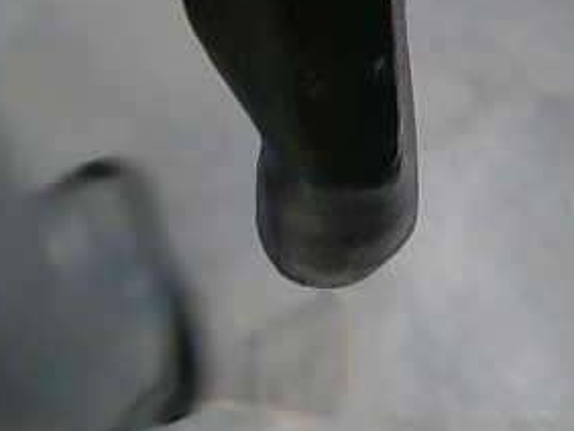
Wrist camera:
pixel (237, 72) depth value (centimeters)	6.6
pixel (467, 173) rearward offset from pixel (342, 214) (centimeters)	57.2
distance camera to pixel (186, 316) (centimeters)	61.2
